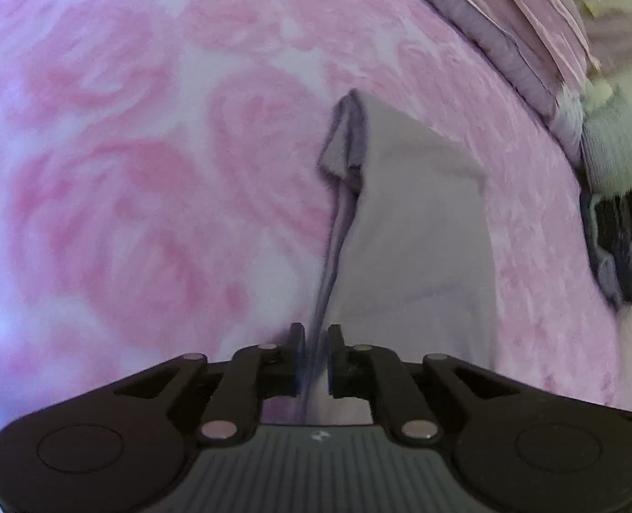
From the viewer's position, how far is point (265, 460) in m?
0.052

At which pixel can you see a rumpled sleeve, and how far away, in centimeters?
(343, 141), 21.6 centimeters

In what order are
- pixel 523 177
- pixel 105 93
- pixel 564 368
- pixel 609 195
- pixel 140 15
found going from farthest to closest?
pixel 609 195, pixel 523 177, pixel 564 368, pixel 140 15, pixel 105 93

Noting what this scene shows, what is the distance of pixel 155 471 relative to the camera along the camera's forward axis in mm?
45

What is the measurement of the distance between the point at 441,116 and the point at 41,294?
15.03 inches

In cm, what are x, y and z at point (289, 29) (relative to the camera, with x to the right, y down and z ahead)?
(-2.2, -18.3, 23.1)

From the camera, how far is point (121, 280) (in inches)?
4.77

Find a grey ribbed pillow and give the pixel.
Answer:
(612, 151)

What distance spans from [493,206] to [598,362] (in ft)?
2.059

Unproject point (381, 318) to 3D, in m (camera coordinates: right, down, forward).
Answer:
(0.037, 0.036, 0.189)

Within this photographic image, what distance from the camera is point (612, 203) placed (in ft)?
2.290

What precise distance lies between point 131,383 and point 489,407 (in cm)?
8.5

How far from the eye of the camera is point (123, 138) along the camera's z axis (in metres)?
0.135

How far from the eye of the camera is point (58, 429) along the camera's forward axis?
0.158 ft

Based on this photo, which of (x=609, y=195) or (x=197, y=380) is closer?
(x=197, y=380)

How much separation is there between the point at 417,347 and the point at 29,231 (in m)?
0.212

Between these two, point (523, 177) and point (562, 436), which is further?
point (523, 177)

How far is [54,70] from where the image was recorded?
11.7 cm

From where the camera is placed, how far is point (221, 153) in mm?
166
